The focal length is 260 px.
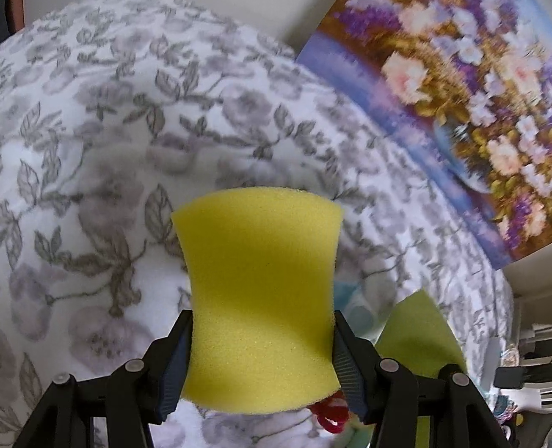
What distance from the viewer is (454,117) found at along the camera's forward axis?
0.31m

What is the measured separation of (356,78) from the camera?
349 mm

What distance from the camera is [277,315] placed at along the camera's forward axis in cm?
10.0

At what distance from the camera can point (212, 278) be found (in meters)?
0.10

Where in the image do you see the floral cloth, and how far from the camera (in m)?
(99,136), 0.204 m

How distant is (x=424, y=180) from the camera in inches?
15.30

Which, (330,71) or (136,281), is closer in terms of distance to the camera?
(136,281)

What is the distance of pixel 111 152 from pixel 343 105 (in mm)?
323

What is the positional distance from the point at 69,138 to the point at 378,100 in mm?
418

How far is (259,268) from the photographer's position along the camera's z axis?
0.10 meters

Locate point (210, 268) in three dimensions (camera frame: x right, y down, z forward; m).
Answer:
(-0.026, 0.018, 0.101)

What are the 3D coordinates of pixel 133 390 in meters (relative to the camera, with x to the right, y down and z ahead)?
(-0.042, 0.048, 0.057)

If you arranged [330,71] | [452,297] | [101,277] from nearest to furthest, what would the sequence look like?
[101,277] → [452,297] → [330,71]

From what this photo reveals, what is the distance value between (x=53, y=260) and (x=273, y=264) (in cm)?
18.8

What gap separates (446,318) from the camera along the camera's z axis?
1.011 feet

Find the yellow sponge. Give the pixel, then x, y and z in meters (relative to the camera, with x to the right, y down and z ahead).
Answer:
[260, 297], at (-0.006, 0.029, 0.101)

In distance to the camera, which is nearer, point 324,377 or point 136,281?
point 324,377

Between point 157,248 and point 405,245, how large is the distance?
290mm

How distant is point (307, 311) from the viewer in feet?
0.34
